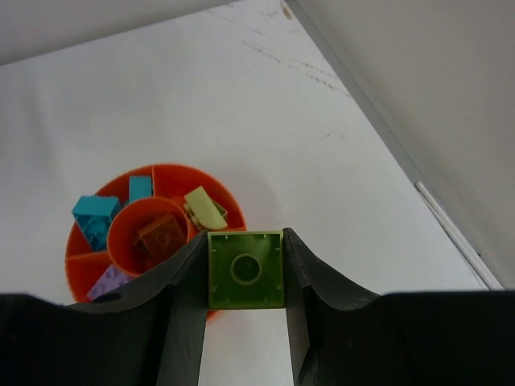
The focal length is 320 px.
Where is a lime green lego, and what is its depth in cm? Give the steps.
Location: (245, 259)
Edges: (245, 232), (246, 308)
Span in pixels = sqrt((246 - 245)**2 + (308 - 232)**2) = 76 px
Actual span ~ 3.0 cm
Distance = focal length * actual span / span in pixels = 320 * 3.0 / 76 = 12.6 cm
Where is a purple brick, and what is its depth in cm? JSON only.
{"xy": [113, 277], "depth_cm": 26.3}
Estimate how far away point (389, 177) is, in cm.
39.6
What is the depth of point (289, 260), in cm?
10.5
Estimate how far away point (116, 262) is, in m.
0.230
